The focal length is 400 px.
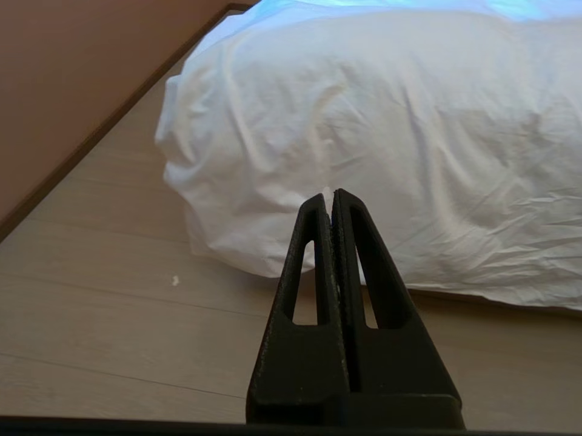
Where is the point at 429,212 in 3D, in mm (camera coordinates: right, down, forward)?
(230, -9, 661)

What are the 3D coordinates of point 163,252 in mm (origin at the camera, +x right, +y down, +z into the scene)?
(-352, 95, 1102)

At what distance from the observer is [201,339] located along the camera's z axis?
2.980 feet

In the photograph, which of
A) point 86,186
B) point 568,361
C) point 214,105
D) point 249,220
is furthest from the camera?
point 86,186

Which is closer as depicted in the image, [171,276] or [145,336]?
[145,336]

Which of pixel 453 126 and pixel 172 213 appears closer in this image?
pixel 453 126

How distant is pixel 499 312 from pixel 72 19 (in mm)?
1520

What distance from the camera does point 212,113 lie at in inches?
27.26

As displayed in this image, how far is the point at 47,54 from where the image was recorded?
1.198 meters

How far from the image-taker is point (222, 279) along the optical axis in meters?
1.038

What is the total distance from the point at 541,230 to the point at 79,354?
37.50 inches

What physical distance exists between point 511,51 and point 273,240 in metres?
0.511

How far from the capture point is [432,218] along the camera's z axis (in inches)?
26.14

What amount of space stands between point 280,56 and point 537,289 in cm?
62.2

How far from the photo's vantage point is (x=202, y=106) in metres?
0.698

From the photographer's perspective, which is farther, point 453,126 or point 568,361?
point 568,361

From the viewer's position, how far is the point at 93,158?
142.1 cm

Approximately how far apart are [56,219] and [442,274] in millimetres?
1084

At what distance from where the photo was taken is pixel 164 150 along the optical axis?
29.35 inches

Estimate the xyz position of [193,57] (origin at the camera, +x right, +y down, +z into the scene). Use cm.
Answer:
(-17.0, -28.1, 70.3)

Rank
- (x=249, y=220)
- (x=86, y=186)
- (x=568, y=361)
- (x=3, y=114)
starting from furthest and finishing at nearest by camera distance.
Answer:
(x=86, y=186), (x=3, y=114), (x=568, y=361), (x=249, y=220)

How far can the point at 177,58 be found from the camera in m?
2.061
